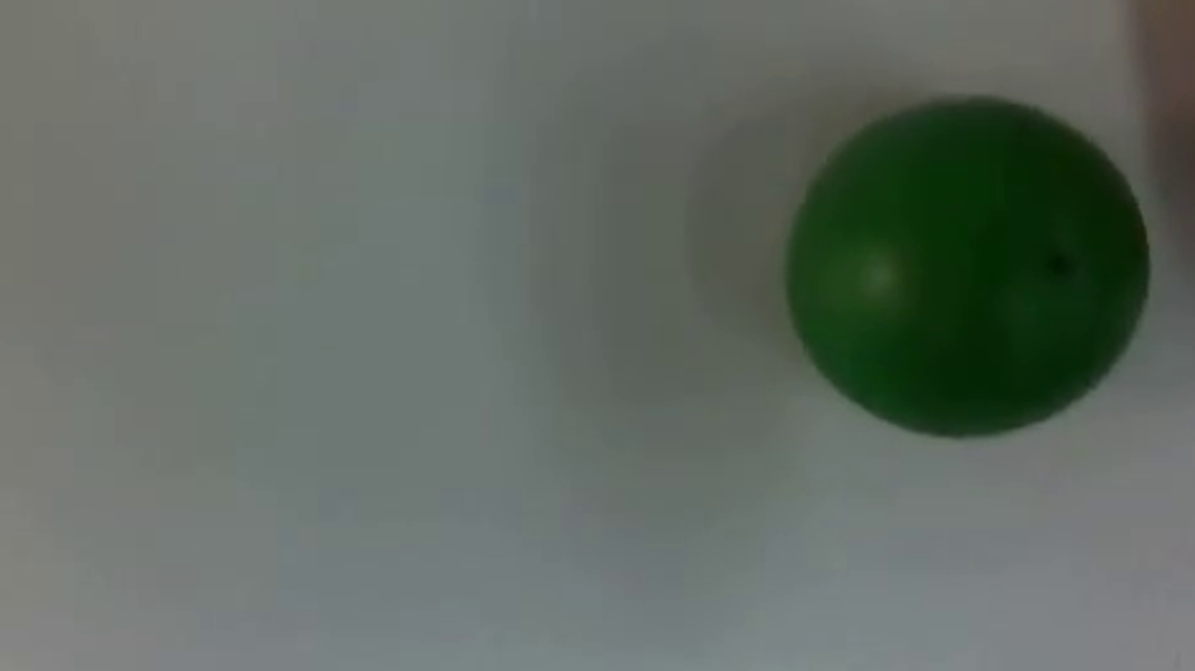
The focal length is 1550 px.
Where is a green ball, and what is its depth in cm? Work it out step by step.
Position in the image: (969, 240)
Endpoints: (786, 268), (1147, 268)
Size in the image = 1147 - 786 = 361 px
Actual size ≈ 4.2 cm
Distance = focal length · actual size / size in the image = 1550 · 4.2 / 361 = 18.0 cm
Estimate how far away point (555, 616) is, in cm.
22.1
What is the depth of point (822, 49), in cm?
21.9
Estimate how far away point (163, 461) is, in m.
0.212
